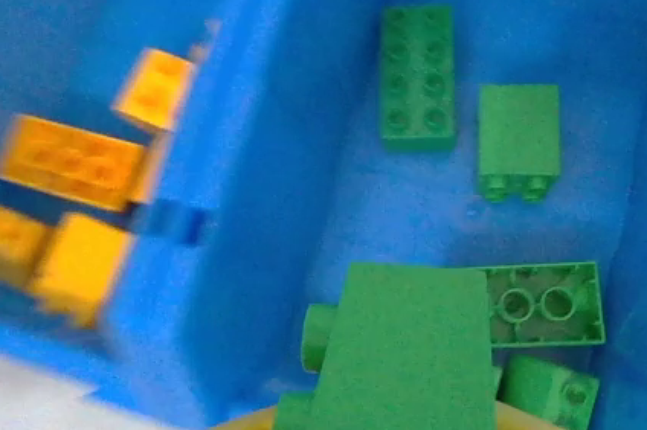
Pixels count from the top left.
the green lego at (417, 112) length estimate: 66 mm
